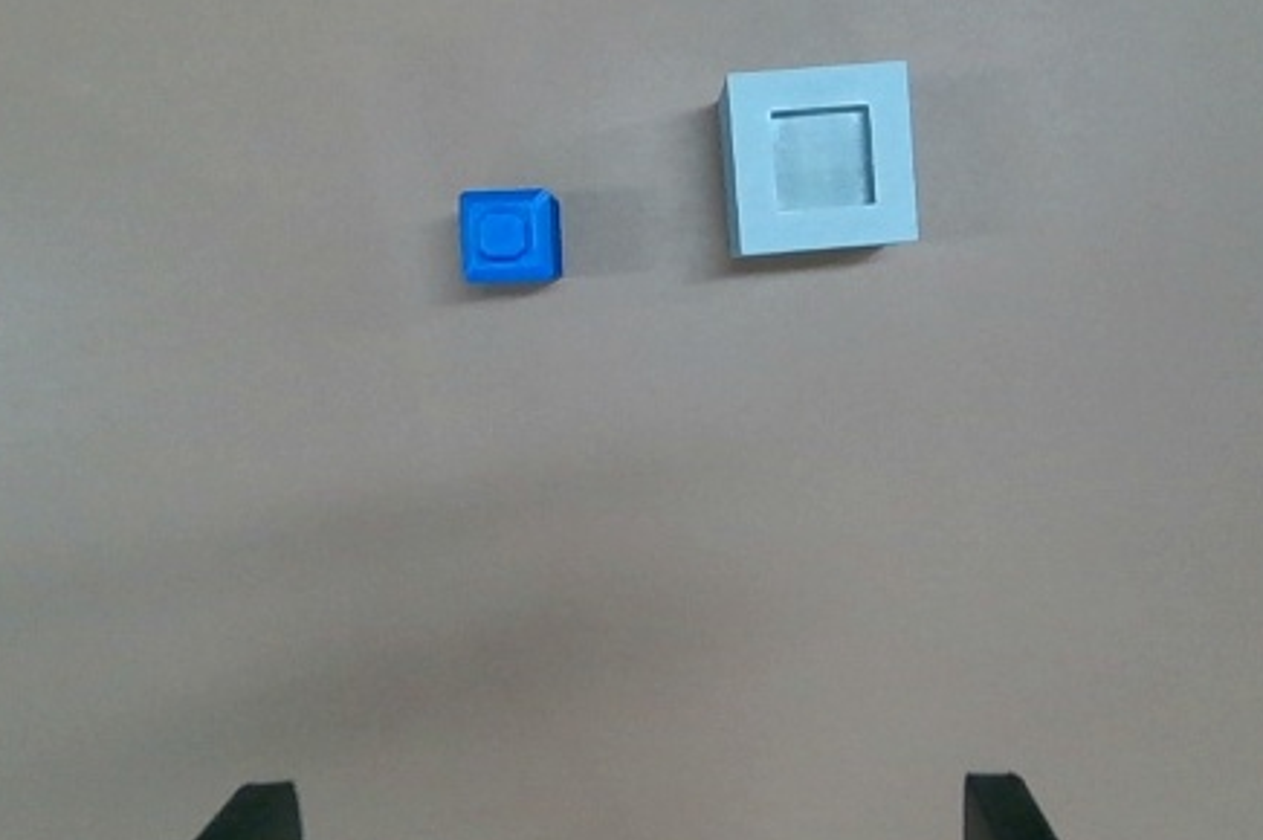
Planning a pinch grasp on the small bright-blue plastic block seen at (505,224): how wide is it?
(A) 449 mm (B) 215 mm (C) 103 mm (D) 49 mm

D

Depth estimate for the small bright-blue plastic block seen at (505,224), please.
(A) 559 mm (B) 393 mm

A

